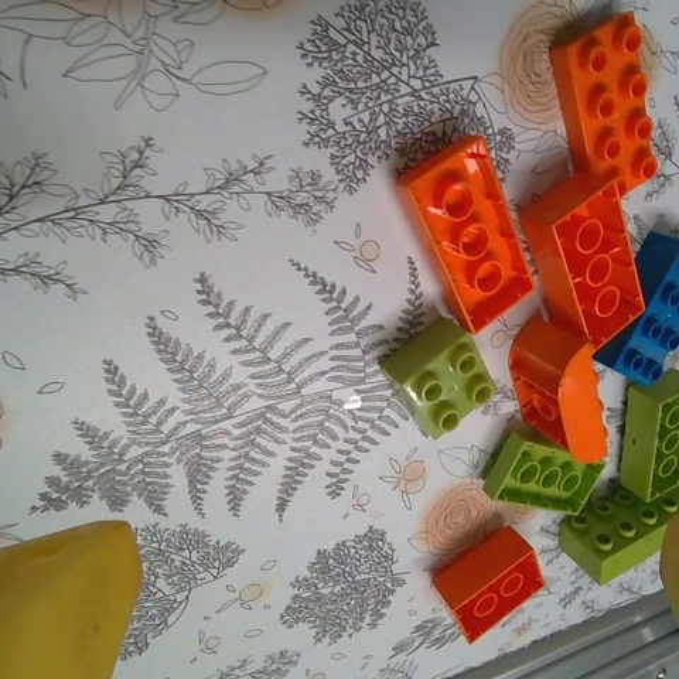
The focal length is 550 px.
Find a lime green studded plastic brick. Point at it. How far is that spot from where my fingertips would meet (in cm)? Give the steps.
Where the fingertips would meet: at (400, 542), depth ≈ 9.4 cm
Lime green studded plastic brick: at (443, 378), depth ≈ 19.9 cm
Ahead = object depth - fingertip depth = 19.9 - 9.4 = 10.5 cm
Right of the fingertips ≈ 1.8 cm
Down from the fingertips ≈ -2.1 cm
Total distance = sqrt(ahead^2 + right^2 + down^2) = sqrt(10.5^2 + 1.8^2 + (-2.1)^2) = 10.9 cm
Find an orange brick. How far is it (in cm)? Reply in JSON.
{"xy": [456, 194], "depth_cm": 18.7}
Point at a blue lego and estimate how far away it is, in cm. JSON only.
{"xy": [675, 272], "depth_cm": 23.8}
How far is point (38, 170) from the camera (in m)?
0.139
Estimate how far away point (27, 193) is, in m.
0.140
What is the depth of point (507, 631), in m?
0.317
